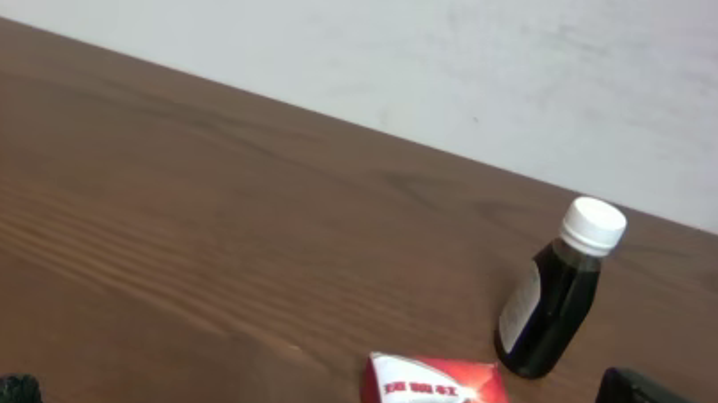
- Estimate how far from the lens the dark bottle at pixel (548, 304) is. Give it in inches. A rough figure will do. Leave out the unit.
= 13
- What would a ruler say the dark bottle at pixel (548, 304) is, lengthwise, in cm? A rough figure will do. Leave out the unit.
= 12
